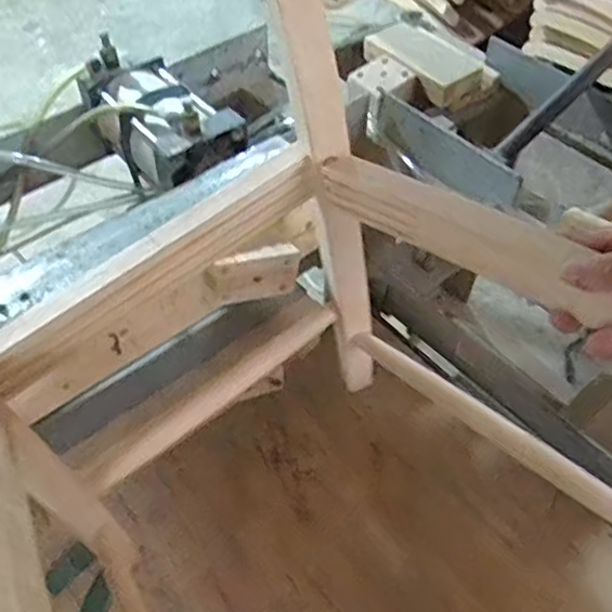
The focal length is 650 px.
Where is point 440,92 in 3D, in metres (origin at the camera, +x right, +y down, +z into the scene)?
(0.194, -0.308, 0.946)

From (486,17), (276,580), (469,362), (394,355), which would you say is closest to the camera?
(394,355)

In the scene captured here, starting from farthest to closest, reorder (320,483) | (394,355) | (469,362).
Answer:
(469,362)
(320,483)
(394,355)

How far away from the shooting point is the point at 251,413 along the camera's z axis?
40.04 inches

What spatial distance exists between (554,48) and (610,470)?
1639mm

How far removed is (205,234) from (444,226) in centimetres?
19.6

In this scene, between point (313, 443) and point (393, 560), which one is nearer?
point (393, 560)

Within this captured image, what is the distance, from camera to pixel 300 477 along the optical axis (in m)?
0.947

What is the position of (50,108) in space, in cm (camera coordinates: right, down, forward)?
(-33.1, -25.5, 82.9)

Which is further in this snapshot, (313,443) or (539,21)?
(539,21)

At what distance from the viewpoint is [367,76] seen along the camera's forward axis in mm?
957

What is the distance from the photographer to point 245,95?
102.1cm

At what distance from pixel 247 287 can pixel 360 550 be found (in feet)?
1.436

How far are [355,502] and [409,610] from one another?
0.156m

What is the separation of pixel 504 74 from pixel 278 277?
595 mm

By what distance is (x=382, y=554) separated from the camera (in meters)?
0.885

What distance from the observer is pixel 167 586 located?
0.847 m

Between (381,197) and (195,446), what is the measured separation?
2.080 ft

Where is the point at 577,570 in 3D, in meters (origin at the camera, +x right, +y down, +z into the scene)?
(0.360, 0.351, 0.867)

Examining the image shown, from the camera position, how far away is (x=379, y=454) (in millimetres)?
968

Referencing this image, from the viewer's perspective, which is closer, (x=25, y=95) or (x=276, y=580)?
(x=276, y=580)

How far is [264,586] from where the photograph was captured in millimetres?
848

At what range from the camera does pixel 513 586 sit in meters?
0.860
